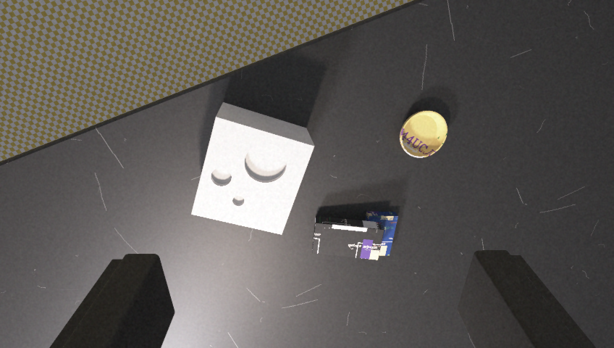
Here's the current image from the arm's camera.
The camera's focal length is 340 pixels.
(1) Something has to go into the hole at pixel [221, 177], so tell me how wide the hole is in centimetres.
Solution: 2 centimeters.
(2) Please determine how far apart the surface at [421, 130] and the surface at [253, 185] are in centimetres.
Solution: 21 centimeters.
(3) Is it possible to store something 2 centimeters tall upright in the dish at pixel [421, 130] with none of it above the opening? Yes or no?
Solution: No.
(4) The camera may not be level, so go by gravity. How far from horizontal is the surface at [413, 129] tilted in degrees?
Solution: 0°.
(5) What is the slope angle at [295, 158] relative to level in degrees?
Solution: 0°.
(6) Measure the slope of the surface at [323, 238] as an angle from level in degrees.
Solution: 10°.
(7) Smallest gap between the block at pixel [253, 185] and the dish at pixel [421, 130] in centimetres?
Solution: 11 centimeters.
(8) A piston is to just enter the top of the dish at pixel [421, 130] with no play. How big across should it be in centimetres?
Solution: 5 centimeters.
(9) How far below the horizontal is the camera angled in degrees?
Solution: 66°.
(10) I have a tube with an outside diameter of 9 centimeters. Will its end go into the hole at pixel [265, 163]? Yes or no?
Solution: No.
